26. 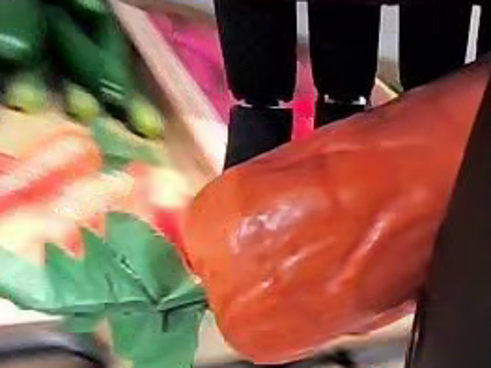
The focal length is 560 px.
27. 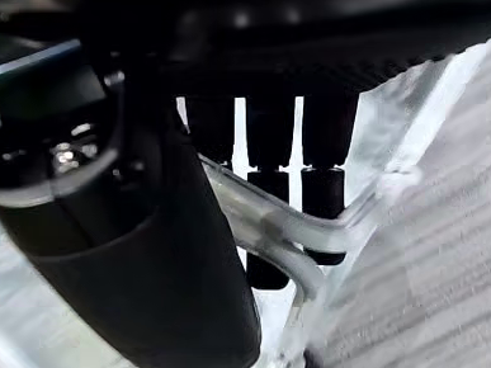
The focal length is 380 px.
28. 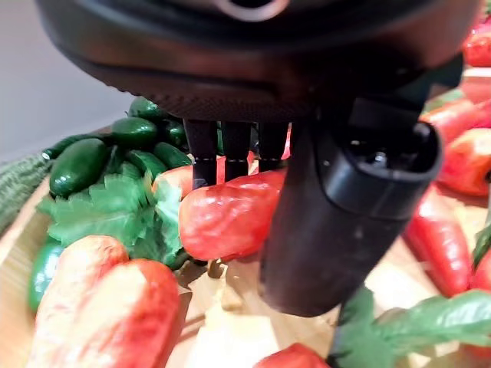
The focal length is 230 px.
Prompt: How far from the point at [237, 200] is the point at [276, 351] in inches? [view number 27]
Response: Close to 5.2 in.

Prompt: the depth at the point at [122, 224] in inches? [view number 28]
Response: The point at [122, 224] sits about 6.5 in away.

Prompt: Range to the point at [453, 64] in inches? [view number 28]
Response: 1.9 in, roughly.

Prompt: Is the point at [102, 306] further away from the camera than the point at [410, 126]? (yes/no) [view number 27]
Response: No.

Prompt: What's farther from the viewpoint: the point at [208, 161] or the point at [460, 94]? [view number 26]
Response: The point at [208, 161], I'd say.

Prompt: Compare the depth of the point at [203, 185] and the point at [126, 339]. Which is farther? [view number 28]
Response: That's the point at [203, 185].

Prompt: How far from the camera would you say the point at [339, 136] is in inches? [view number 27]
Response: Maybe 4.5 in.

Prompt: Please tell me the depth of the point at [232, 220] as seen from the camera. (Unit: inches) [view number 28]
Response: Looks like 3.8 in.

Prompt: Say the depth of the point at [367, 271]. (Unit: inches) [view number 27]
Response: Approximately 23.1 in.

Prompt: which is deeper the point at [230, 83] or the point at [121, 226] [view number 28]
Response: The point at [121, 226] is further.

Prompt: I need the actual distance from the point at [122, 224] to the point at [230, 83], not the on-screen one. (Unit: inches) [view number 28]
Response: roughly 5.9 in

